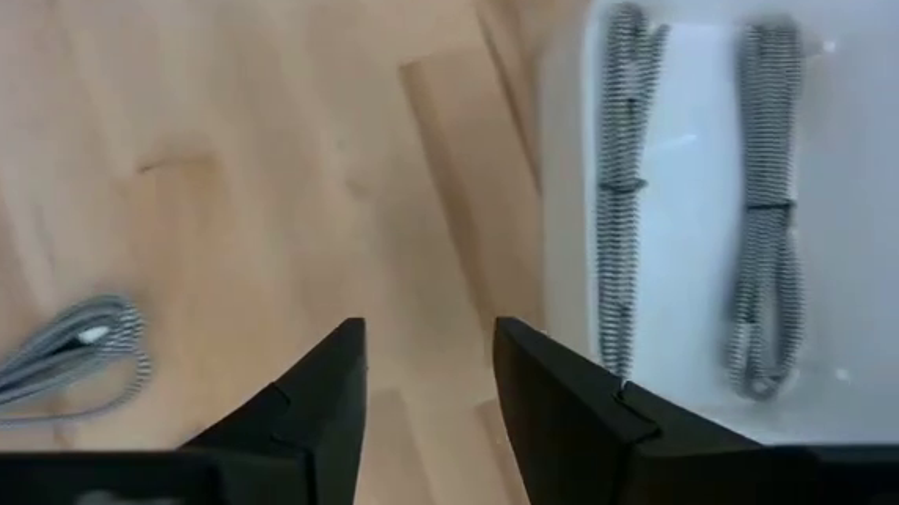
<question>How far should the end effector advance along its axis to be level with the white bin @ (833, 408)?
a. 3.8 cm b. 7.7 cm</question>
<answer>b</answer>
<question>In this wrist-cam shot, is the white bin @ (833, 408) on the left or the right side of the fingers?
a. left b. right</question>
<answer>b</answer>
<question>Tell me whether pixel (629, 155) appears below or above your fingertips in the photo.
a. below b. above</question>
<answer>b</answer>
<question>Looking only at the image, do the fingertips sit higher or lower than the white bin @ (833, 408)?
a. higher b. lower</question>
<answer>a</answer>
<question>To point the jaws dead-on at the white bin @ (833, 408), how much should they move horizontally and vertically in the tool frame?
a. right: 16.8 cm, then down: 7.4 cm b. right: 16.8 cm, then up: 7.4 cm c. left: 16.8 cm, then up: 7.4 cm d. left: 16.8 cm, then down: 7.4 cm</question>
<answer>a</answer>
